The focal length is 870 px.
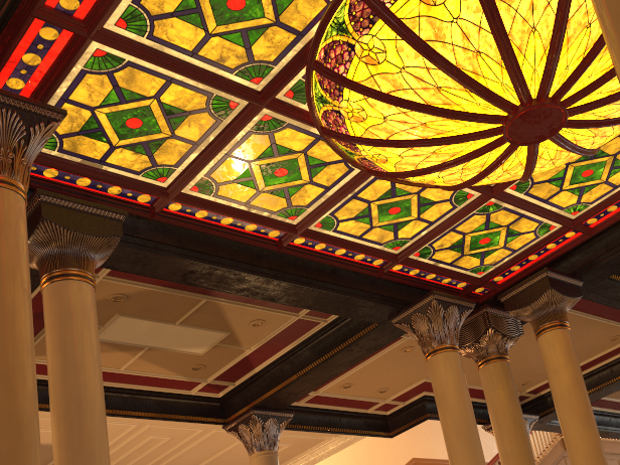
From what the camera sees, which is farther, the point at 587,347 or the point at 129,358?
the point at 587,347

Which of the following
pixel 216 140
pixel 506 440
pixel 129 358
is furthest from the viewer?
pixel 129 358

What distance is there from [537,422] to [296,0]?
975 cm

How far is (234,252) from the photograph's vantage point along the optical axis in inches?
308

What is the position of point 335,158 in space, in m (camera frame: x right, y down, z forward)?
(0.20, -0.57, 7.12)

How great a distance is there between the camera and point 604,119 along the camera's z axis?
6.32m

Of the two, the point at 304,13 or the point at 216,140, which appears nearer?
the point at 304,13

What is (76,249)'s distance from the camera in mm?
6516

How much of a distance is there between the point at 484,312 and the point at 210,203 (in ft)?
11.3

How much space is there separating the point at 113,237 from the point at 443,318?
361 centimetres

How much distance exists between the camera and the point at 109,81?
6.06 metres

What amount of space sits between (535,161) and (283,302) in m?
2.92

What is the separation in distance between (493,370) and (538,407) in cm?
475

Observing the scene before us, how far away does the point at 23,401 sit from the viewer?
15.6ft

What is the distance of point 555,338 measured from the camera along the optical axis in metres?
8.64

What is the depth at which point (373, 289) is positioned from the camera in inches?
346

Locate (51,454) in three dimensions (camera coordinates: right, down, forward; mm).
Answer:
(-3516, 3056, 12203)

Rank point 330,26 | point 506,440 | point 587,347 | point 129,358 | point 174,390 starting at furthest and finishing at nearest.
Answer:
point 587,347
point 174,390
point 129,358
point 506,440
point 330,26

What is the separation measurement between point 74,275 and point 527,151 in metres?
3.33

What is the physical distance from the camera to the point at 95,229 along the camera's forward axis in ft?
21.5

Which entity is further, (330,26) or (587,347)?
(587,347)

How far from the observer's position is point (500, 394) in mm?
9013

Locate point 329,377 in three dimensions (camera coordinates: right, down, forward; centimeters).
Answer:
(24, 171, 1034)
